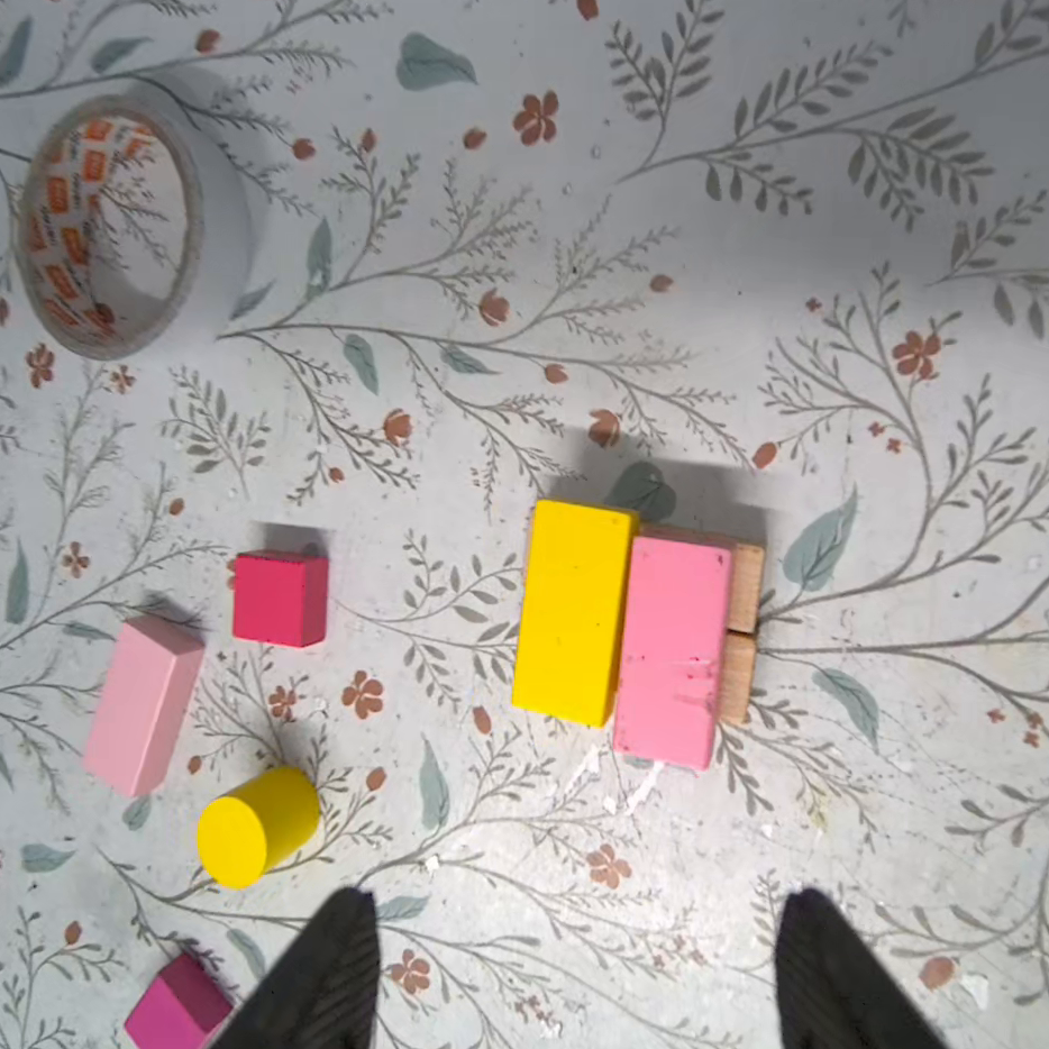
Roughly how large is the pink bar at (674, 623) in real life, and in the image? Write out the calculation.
Actual size ≈ 6.0 cm
Edges: (660, 760), (683, 541)
Size in pixels = √((683 − 660)² + (760 − 541)²) = 220 px
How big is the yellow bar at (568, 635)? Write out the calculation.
Actual size ≈ 6.0 cm
Edges: (557, 716), (587, 507)
Size in pixels = √((587 − 557)² + (716 − 507)²) = 211 px
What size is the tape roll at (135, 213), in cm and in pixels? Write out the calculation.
Actual size ≈ 9.2 cm
Edges: (90, 100), (167, 342)
Size in pixels = √((167 − 90)² + (342 − 100)²) = 254 px
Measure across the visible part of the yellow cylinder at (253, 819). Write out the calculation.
Actual size ≈ 2.9 cm
Edges: (232, 791), (284, 860)
Size in pixels = √((284 − 232)² + (860 − 791)²) = 86 px
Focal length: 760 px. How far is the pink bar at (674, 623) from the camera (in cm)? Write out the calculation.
Distance = focal length × actual size / size in pixels = 760 × 6.0 / 220 = 20.7 cm
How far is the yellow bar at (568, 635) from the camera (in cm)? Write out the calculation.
Distance = focal length × actual size / size in pixels = 760 × 6.0 / 211 = 21.6 cm
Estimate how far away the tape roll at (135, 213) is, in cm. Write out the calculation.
Distance = focal length × actual size / size in pixels = 760 × 9.2 / 254 = 27.5 cm
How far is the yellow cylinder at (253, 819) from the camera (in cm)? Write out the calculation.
Distance = focal length × actual size / size in pixels = 760 × 2.9 / 86 = 25.6 cm
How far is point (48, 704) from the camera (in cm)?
32.6
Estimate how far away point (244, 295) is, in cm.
29.2
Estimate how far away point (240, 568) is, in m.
0.277
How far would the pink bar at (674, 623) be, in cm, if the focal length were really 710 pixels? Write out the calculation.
Distance = focal length × actual size / size in pixels = 710 × 6.0 / 220 = 19.4 cm
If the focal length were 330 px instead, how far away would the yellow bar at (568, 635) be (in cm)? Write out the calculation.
Distance = focal length × actual size / size in pixels = 330 × 6.0 / 211 = 9.4 cm
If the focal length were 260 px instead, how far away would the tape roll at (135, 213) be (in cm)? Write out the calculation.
Distance = focal length × actual size / size in pixels = 260 × 9.2 / 254 = 9.4 cm
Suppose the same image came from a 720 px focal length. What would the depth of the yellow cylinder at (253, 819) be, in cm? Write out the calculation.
Distance = focal length × actual size / size in pixels = 720 × 2.9 / 86 = 24.3 cm
